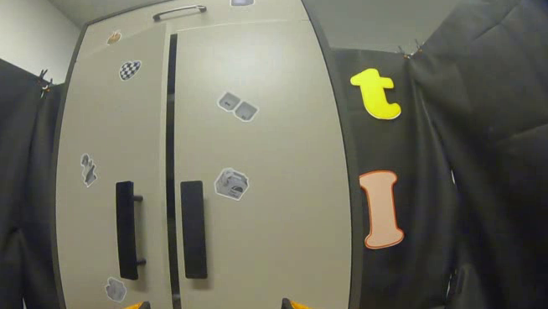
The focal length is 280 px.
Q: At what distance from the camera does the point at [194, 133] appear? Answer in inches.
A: 14.7in
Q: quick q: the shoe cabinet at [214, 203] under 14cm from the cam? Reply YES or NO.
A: NO
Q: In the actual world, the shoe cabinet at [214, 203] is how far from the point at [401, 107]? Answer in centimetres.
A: 100.2cm
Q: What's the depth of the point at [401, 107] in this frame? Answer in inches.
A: 41.4in
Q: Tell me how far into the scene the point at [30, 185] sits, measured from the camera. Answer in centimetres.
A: 62.7cm
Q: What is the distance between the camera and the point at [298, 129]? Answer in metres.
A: 0.377m
